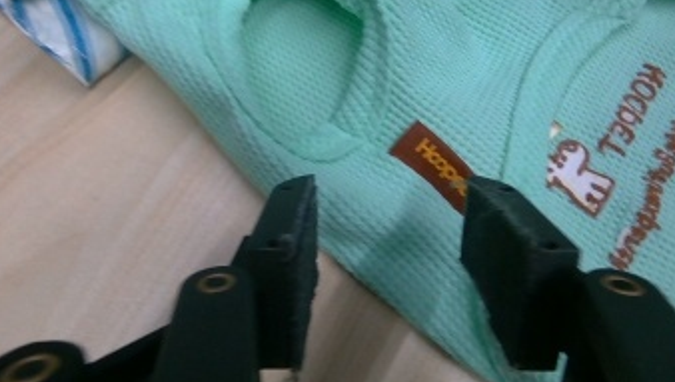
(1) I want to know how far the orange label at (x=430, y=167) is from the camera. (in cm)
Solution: 11.5
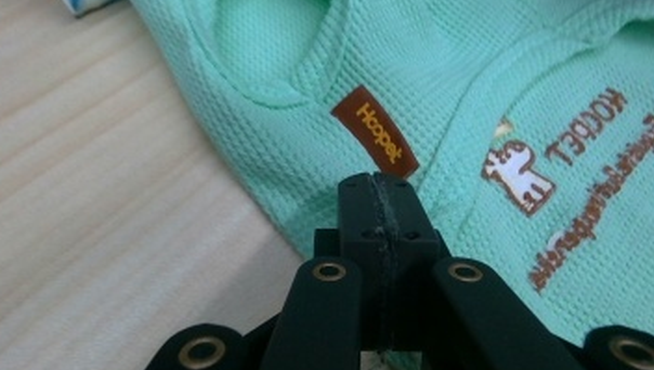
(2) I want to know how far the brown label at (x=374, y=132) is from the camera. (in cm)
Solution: 11.2
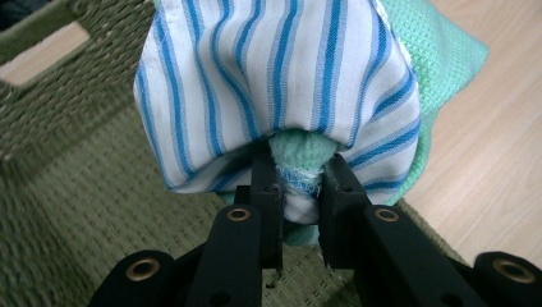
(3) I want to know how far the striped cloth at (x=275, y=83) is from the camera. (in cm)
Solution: 7.9
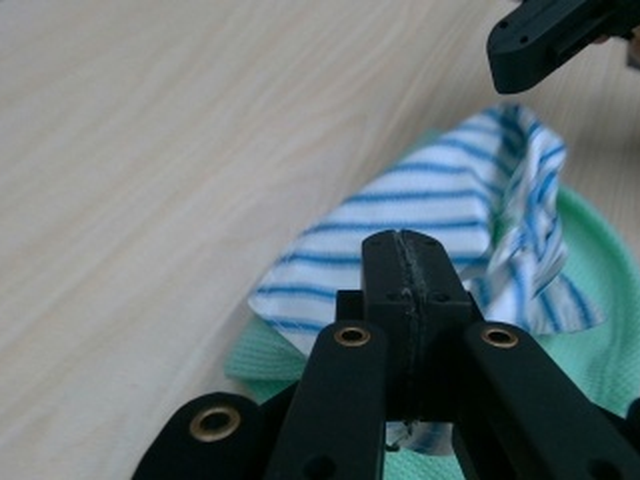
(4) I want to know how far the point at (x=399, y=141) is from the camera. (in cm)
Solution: 25.4
